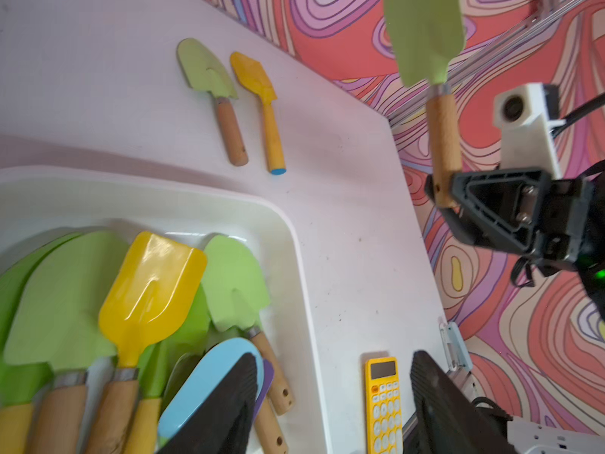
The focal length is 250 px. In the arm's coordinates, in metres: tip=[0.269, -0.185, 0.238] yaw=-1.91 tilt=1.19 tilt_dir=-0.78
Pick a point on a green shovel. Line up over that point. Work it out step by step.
Green shovel: at (210, 79)
Spot straight below the gripper: (160, 373)
Gap right in the image ≈ -0.043 m, after correcting for the viewing angle (in raw pixels, the point is right of the landing spot)
Gap up in the image ≈ 0.329 m
Image right, in the arm's axes = (cos(yaw), sin(yaw)) = (cos(-1.91), sin(-1.91)) = (-0.333, -0.943)
Image up, in the arm's axes = (-sin(yaw), cos(yaw)) = (0.943, -0.333)
Move = gap right × image right + gap up × image up = -0.043 × (-0.333, -0.943) + 0.329 × (0.943, -0.333) = (0.325, -0.069) m
New position = tip + move = (0.269, -0.185) + (0.325, -0.069) = (0.594, -0.254) m
Distance to move = √(0.325² + (-0.069)²) = 0.332 m
Lined up before moving (within 0.02 m)? 0.332 ≥ 0.02, so no
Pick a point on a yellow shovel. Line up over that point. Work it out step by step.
Yellow shovel: at (261, 90)
Spot straight below the gripper: (160, 373)
Gap right in the image ≈ 0.023 m
Gap up in the image ≈ 0.362 m
Image right, in the arm's axes = (cos(yaw), sin(yaw)) = (cos(-1.91), sin(-1.91)) = (-0.333, -0.943)
Image up, in the arm's axes = (-sin(yaw), cos(yaw)) = (0.943, -0.333)
Move = gap right × image right + gap up × image up = 0.023 × (-0.333, -0.943) + 0.362 × (0.943, -0.333) = (0.334, -0.142) m
New position = tip + move = (0.269, -0.185) + (0.334, -0.142) = (0.603, -0.327) m
Distance to move = √(0.334² + (-0.142)²) = 0.363 m
Lined up before moving (within 0.02 m)? 0.363 ≥ 0.02, so no
